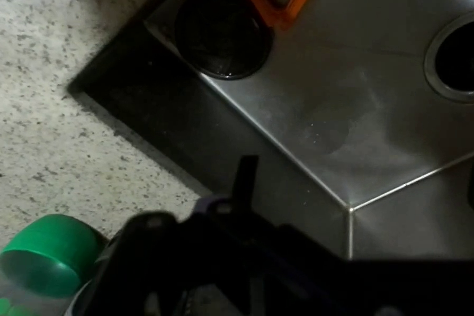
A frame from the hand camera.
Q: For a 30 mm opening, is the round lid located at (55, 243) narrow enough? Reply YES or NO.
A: NO.
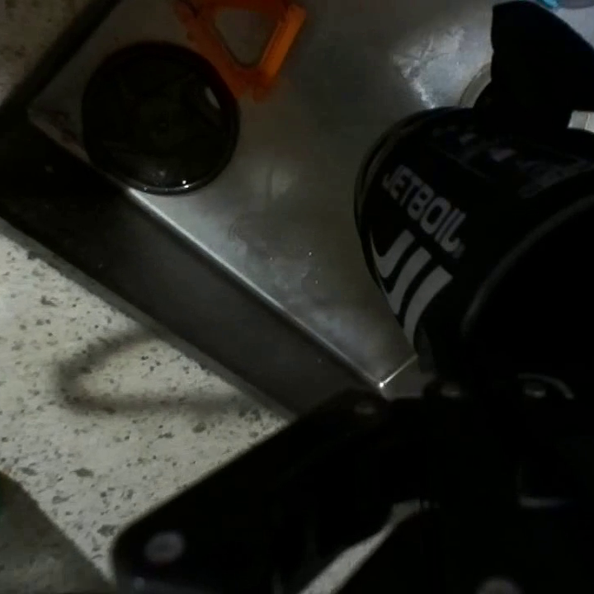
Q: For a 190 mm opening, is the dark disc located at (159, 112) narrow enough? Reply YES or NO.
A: YES.
